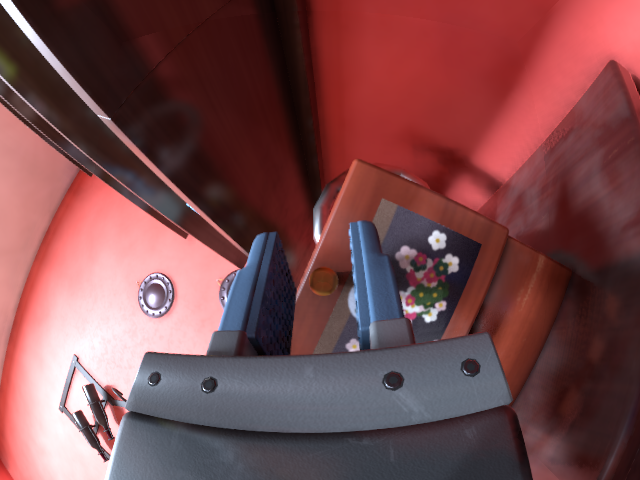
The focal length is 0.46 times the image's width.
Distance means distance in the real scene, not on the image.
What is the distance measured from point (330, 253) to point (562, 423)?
15.5 cm

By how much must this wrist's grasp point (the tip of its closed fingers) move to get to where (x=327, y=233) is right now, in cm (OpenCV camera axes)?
(0.4, -1.2, 2.0)

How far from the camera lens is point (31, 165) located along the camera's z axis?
1.17 metres

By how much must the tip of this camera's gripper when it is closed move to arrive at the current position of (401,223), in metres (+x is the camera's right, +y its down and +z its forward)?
(0.042, -0.017, 0.015)

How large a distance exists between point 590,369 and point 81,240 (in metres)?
2.07

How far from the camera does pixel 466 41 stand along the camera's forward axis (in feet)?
0.67

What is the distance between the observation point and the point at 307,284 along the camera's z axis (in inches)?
5.94

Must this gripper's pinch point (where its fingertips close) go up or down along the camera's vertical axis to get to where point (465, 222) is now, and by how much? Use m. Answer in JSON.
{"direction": "up", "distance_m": 0.018}

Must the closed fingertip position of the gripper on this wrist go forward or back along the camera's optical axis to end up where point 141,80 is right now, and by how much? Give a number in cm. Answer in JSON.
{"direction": "forward", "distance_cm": 2.5}

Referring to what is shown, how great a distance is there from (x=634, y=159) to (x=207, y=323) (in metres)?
1.37

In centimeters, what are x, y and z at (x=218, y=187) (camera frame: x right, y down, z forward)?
(-11.5, -5.9, 31.3)

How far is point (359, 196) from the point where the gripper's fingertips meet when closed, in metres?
0.04

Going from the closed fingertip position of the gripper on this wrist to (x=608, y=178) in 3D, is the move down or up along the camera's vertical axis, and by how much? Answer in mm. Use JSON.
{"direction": "up", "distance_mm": 48}

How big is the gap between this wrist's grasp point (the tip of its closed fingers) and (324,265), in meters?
0.02

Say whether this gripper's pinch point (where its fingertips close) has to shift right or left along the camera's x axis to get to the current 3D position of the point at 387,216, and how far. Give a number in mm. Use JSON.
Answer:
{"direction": "right", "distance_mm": 34}

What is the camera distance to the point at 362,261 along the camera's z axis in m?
0.10

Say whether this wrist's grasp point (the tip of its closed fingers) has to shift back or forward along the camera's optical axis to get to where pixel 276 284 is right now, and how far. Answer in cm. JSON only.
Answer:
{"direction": "back", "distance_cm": 2.4}

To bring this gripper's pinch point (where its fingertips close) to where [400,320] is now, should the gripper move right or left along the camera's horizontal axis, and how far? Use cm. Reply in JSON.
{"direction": "right", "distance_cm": 2.1}

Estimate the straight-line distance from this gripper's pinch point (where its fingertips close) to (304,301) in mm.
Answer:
32

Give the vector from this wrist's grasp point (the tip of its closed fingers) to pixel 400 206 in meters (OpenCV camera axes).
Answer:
(0.041, -0.026, 0.015)
